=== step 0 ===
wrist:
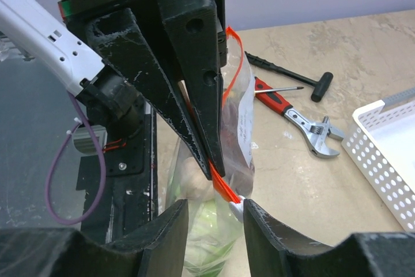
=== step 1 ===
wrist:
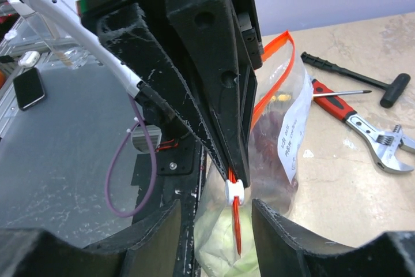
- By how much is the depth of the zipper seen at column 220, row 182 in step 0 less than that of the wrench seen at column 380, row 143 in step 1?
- 22.9 centimeters
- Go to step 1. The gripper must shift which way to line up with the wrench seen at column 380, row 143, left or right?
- right
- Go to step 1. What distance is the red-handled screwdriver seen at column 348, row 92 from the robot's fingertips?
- 40.6 centimeters
